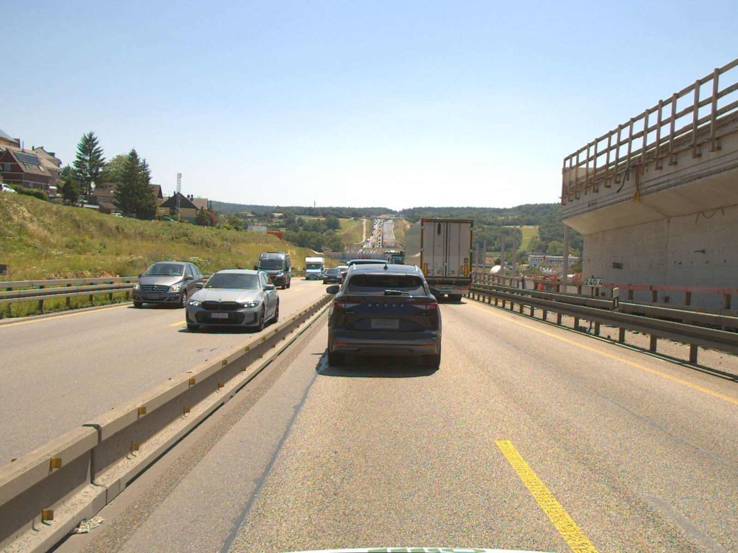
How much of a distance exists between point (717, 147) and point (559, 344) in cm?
687

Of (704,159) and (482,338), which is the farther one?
(704,159)

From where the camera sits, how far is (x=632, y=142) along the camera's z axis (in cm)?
2499

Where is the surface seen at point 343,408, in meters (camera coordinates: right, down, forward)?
(-0.28, 1.40, 8.27)

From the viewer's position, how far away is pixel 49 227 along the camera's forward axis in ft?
252

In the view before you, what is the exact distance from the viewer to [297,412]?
816 centimetres

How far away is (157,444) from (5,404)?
3.34 metres

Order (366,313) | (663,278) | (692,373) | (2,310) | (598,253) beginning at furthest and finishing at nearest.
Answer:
1. (598,253)
2. (663,278)
3. (2,310)
4. (692,373)
5. (366,313)

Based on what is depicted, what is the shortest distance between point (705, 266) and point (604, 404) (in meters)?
14.9

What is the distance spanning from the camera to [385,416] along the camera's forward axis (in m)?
8.00

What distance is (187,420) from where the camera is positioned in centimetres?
700

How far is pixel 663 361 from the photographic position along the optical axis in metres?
13.4

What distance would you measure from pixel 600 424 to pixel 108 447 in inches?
194

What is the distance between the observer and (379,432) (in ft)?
23.5

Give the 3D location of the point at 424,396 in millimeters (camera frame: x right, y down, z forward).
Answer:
(695, 1421, 9276)

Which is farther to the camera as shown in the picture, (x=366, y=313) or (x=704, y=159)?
(x=704, y=159)

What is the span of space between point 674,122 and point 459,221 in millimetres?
16074

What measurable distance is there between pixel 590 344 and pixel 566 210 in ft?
60.8

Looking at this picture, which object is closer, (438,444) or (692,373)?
(438,444)

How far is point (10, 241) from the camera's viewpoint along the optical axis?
5520cm

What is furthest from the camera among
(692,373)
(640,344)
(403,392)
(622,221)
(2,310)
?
(622,221)

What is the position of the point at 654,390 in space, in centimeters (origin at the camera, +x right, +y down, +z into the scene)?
(388, 148, 1003)

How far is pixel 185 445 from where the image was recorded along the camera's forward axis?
651 centimetres
